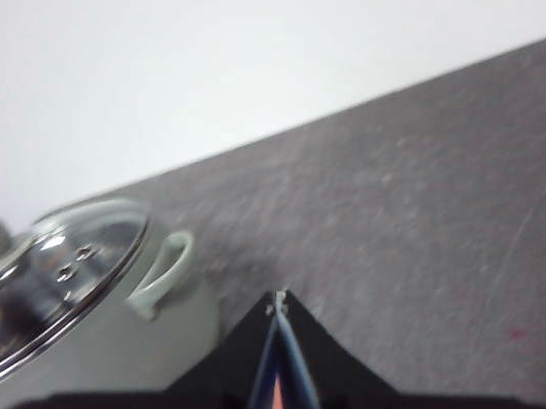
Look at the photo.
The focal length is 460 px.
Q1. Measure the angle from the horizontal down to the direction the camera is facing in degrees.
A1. approx. 26°

